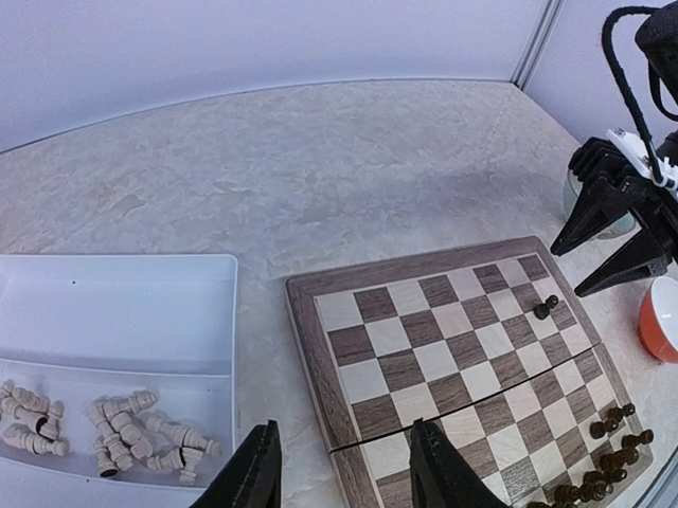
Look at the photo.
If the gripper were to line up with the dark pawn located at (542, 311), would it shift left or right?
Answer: Right.
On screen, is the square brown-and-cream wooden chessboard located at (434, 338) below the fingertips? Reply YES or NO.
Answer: NO.
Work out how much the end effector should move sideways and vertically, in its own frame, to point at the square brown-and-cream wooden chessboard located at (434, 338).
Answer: Right: 7.7 centimetres / down: 10.3 centimetres.
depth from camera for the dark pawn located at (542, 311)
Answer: Approximately 32.1 centimetres.
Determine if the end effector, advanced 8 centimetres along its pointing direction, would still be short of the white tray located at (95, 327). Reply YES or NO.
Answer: YES.
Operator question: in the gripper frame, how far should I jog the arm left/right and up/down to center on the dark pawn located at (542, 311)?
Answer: Right: 19.5 centimetres / down: 10.3 centimetres.
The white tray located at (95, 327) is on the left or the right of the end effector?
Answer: Left.
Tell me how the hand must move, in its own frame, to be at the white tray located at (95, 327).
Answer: Left: 21.4 centimetres / down: 9.1 centimetres / forward: 15.8 centimetres.
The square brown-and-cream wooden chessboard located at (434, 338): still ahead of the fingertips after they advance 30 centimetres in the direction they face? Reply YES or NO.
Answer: NO.
